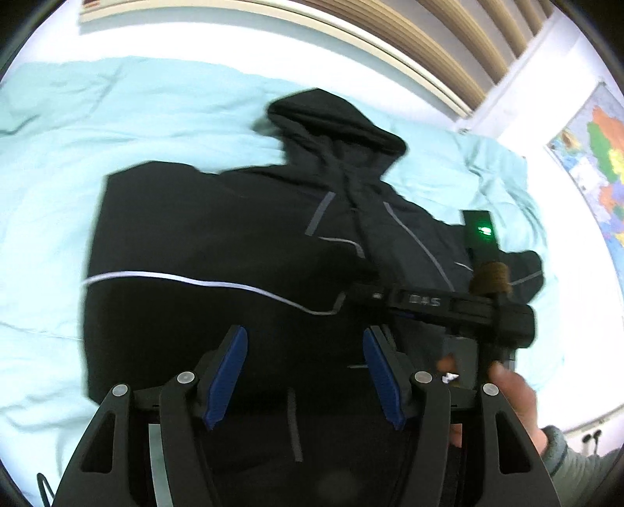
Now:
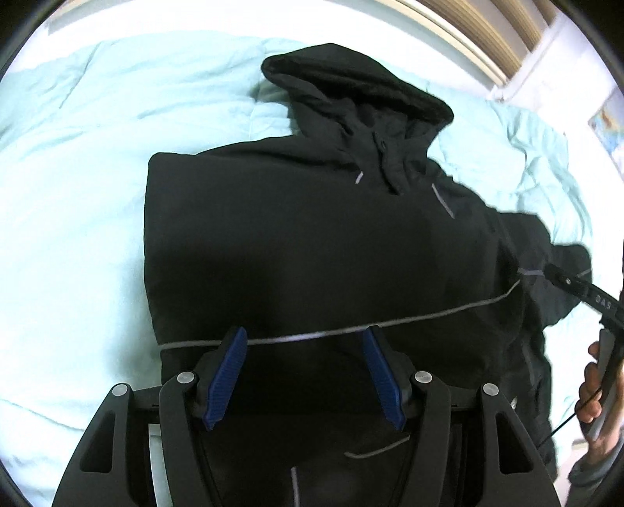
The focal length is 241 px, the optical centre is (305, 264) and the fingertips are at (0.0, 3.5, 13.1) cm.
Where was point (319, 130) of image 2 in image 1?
[303, 161]
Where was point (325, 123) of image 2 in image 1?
[307, 155]
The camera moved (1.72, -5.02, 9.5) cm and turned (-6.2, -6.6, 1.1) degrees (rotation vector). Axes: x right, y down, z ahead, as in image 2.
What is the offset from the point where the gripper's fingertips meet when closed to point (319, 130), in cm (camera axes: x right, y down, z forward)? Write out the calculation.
Same point in image 1: (303, 161)
Lens distortion: too large to triangulate
Depth ≈ 24.1 cm
Right of the camera ≈ 1.6 cm
Down from the camera ≈ -15.0 cm
From the fingertips = (right, down, depth) − fingertips = (1.6, -15.0, 24.1) − (0.0, 3.5, 13.1) = (1.6, -18.5, 11.0) cm
Between the fingers? no
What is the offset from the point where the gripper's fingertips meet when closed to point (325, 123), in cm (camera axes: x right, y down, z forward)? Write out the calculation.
Same point in image 1: (307, 155)
Lens distortion: too large to triangulate
Depth ≈ 24.8 cm
Right of the camera ≈ 2.3 cm
Down from the camera ≈ -16.5 cm
From the fingertips = (right, down, depth) − fingertips = (2.3, -16.5, 24.8) − (0.0, 3.5, 13.1) = (2.3, -20.0, 11.7) cm
Between the fingers? no
